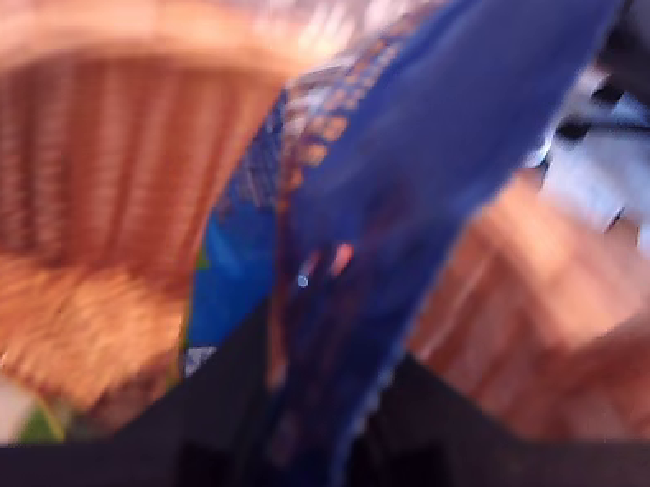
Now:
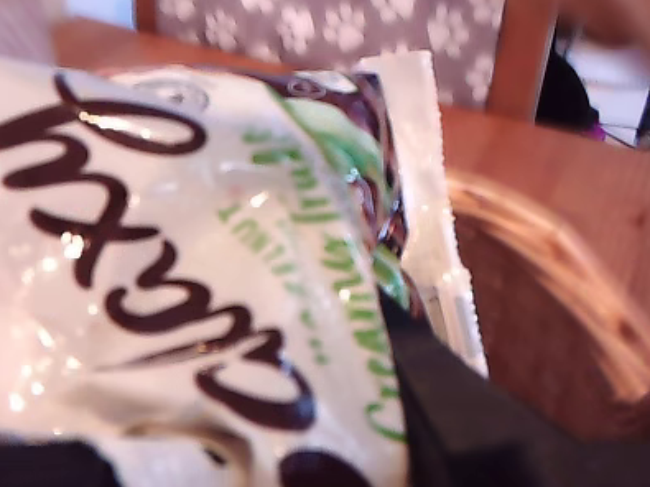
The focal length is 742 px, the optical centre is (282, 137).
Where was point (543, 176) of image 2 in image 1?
hidden
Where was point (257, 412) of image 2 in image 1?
moved
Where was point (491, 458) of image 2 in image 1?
on the gripper
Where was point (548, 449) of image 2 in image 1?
on the gripper
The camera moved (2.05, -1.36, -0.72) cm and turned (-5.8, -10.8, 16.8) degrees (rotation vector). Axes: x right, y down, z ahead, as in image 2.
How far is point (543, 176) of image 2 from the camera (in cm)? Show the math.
Same point in image 1: hidden, so can't triangulate
Depth ≈ 32.2 cm
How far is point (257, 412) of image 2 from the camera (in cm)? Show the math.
Same point in image 1: it moved, so can't triangulate
Depth ≈ 8.9 cm
